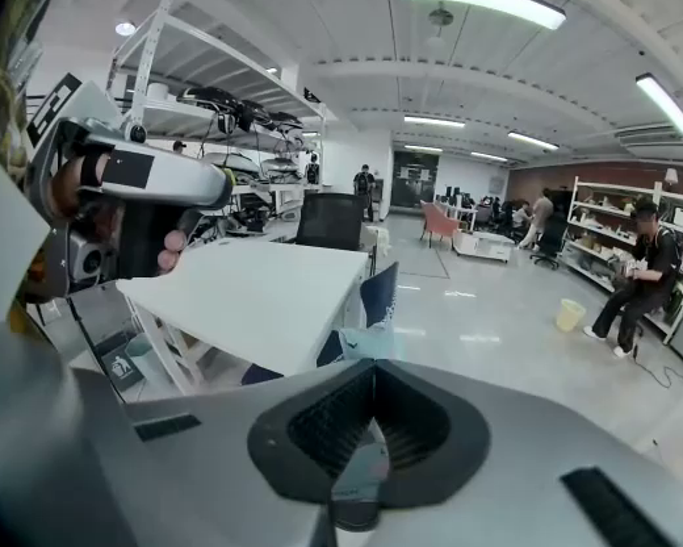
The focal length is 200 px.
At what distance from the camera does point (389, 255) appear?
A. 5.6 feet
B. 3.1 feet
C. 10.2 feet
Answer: C
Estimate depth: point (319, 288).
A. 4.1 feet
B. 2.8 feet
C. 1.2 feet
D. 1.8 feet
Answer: D
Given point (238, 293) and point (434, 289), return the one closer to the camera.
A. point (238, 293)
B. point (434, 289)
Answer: A
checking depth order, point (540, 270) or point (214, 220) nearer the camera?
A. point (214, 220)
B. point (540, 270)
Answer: A
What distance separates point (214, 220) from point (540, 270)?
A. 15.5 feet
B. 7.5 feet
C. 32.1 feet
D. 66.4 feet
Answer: A
